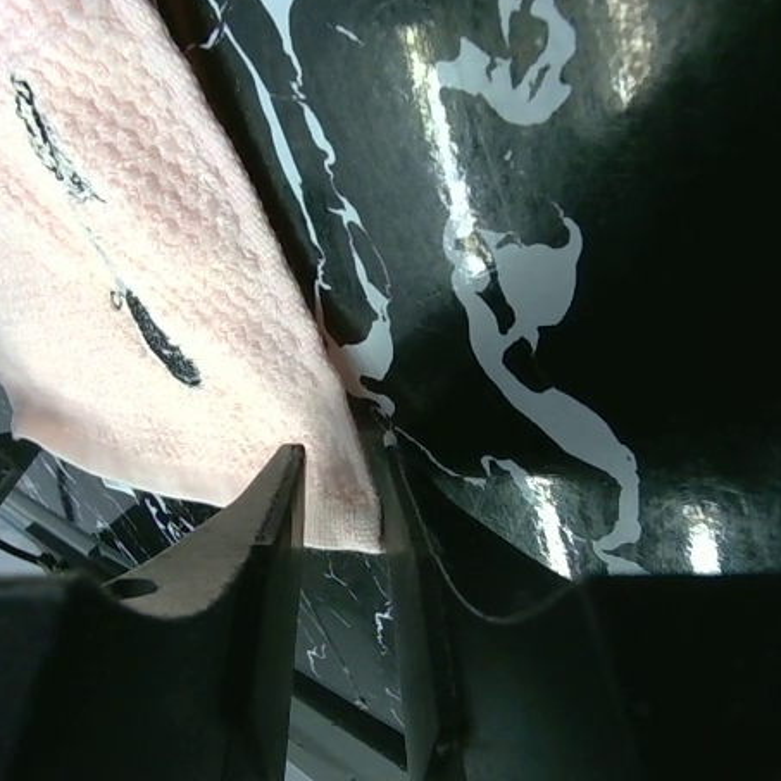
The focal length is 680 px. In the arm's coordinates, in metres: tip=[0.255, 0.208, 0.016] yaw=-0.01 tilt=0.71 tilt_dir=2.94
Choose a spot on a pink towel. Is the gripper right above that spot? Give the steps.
Pink towel: pixel (6, 104)
Going straight down, the gripper lands at: (346, 460)
Gap right in the image: about -0.088 m
Gap up in the image: about 0.060 m
Image right, in the arm's axes = (cos(yaw), sin(yaw)) = (cos(-0.01), sin(-0.01)) = (1.000, -0.010)
Image up, in the arm's axes = (-sin(yaw), cos(yaw)) = (0.010, 1.000)
Move = gap right * image right + gap up * image up = -0.088 * (1.000, -0.010) + 0.060 * (0.010, 1.000) = (-0.087, 0.061) m
New position = tip + move = (0.255, 0.208) + (-0.087, 0.061) = (0.168, 0.269) m
Length of the move = sqrt((-0.087)^2 + 0.061^2) = 0.106 m
Lined up (within 0.02 m)? 0.106 >= 0.02, so no
